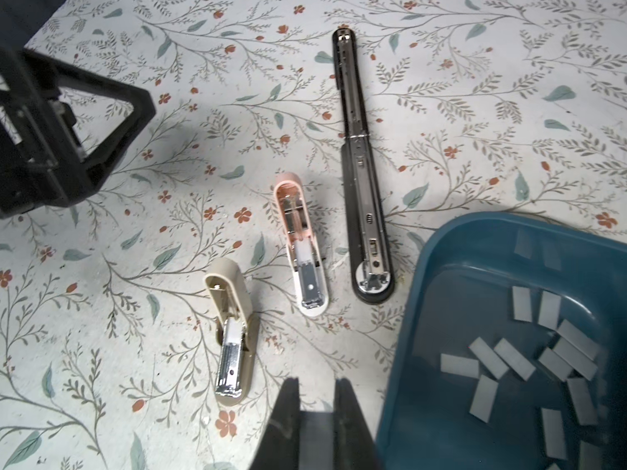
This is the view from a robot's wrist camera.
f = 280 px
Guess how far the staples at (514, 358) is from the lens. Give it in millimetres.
209
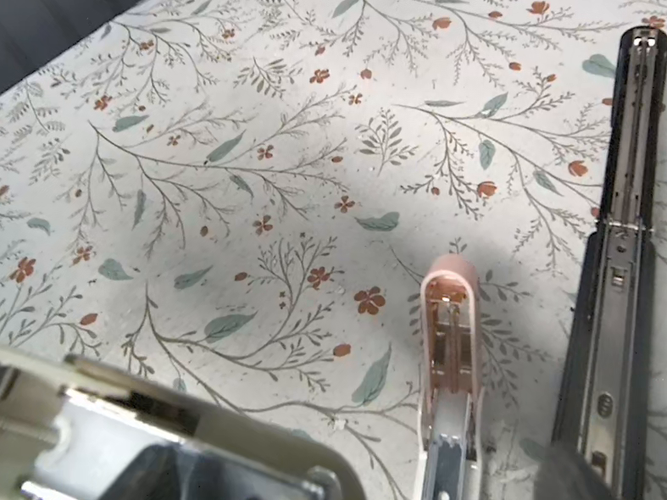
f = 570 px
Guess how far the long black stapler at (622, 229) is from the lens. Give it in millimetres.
267
